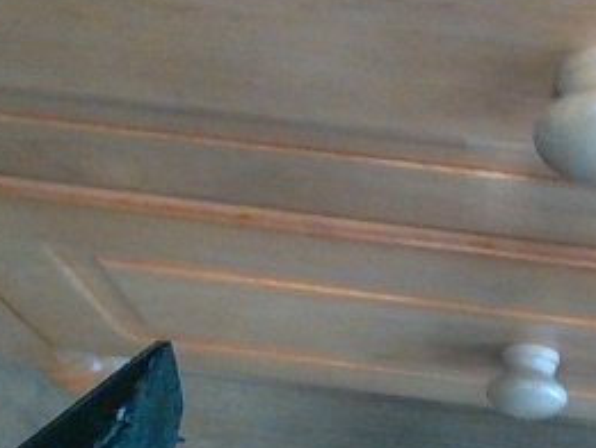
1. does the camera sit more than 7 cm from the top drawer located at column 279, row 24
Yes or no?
Yes
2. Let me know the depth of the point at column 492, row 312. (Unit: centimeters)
~26.5 cm
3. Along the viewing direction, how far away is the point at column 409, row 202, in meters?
~0.216 m
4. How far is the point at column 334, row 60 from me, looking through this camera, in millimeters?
~171 mm
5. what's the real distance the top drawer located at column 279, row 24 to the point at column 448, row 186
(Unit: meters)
~0.061 m
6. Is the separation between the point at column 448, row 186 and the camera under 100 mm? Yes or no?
No
